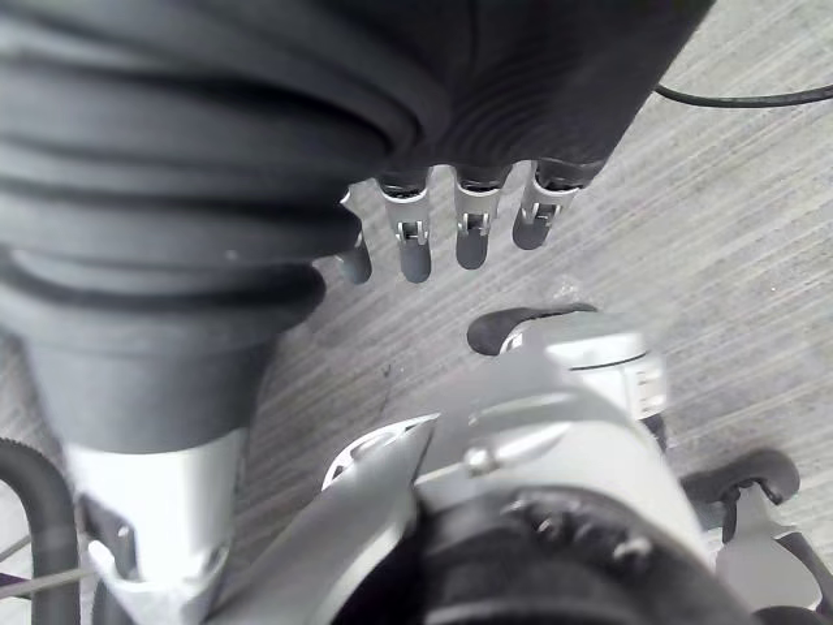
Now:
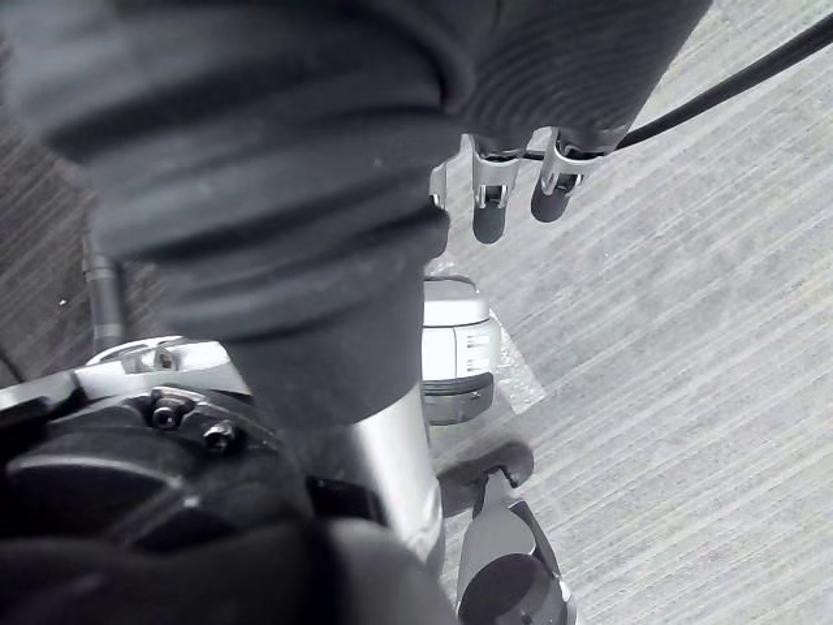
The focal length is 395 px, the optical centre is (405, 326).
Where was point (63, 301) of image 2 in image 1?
hidden
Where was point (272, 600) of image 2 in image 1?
on the gripper
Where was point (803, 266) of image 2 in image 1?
out of view
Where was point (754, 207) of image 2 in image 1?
out of view
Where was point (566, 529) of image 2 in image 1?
hidden
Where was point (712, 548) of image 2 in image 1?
out of view
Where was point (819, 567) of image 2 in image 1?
out of view
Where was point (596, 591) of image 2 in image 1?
out of view
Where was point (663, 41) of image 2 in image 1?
on the gripper
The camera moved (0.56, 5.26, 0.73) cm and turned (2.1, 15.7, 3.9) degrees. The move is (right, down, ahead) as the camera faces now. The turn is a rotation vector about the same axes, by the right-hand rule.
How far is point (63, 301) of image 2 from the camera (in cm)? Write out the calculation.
Same point in image 1: hidden, so can't triangulate
Estimated depth ≈ 67.9 cm
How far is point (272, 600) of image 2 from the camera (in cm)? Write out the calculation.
Same point in image 1: it moves with the camera, so can't triangulate
Estimated depth ≈ 4.3 cm
